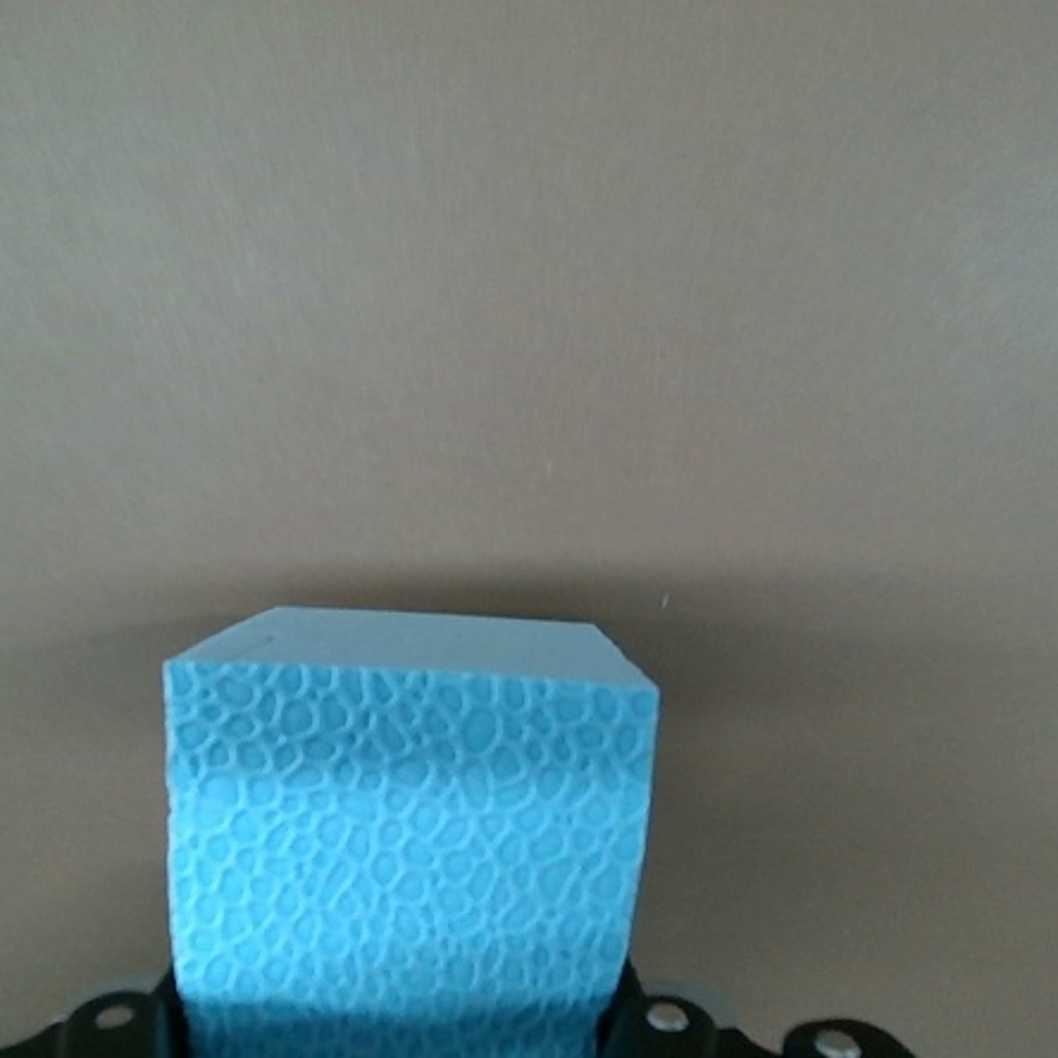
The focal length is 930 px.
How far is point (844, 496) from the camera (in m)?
0.19
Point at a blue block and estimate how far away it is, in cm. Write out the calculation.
Location: (408, 797)
Edges: (170, 869), (637, 879)
Span in pixels = sqrt((637 - 170)^2 + (879 - 869)^2) = 467 px
Physical span ≈ 6.2 cm
Distance from the camera = focal length * physical span / span in pixels = 930 * 6.2 / 467 = 12.3 cm
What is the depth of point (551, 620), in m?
0.19
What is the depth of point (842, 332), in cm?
18.1
